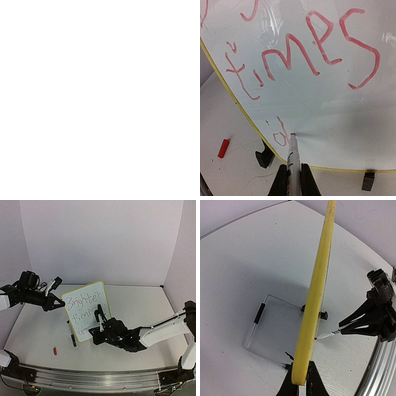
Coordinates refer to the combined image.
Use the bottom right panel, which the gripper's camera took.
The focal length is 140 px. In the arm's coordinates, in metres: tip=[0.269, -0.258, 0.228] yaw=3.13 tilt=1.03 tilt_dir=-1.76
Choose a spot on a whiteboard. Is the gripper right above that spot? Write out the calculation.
Whiteboard: at (287, 269)
Going straight down, the gripper lands at: (276, 370)
Offset right in the picture: about 0.008 m
Offset up in the picture: about 0.287 m
Picture right, in the arm's axes = (cos(yaw), sin(yaw)) = (cos(3.13), sin(3.13)) = (-1.000, 0.012)
Picture up, in the arm's axes = (-sin(yaw), cos(yaw)) = (-0.012, -1.000)
Move = offset right * picture right + offset up * picture up = 0.008 * (-1.000, 0.012) + 0.287 * (-0.012, -1.000) = (-0.011, -0.287) m
Goal = tip + move = (0.269, -0.258) + (-0.011, -0.287) = (0.258, -0.545) m
Length of the move = sqrt((-0.011)^2 + (-0.287)^2) = 0.287 m
Lined up (within 0.02 m)? 0.287 >= 0.02, so no
